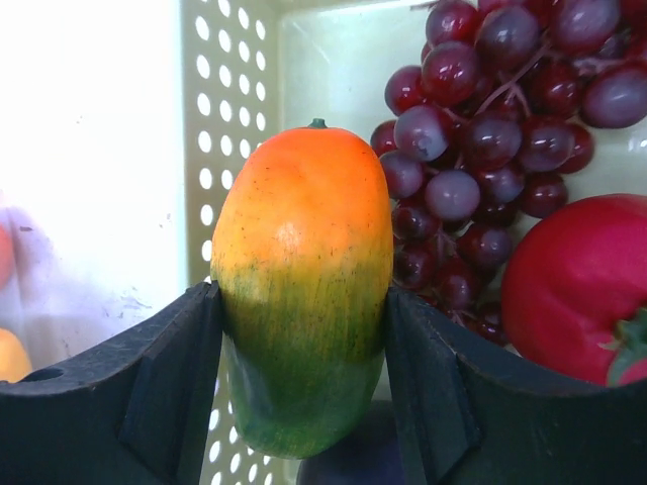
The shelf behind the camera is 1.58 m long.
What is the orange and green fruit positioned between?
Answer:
The two gripper fingers
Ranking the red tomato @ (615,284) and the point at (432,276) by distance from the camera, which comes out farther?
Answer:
The point at (432,276)
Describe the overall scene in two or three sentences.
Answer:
A dark gripper is holding an orange and green fruit that looks like a mango or papaya over a pale plastic bin with a perforated side. In the bin are a bunch of dark red grapes, a red tomato-like item and a dark rounded object. Parts of other orange and reddish items show at the left edge on a white surface.
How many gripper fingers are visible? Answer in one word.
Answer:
Two
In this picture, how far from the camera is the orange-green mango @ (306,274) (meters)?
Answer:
About 0.123 metres
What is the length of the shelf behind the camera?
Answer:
The shelf behind the camera is 1.58 m long.
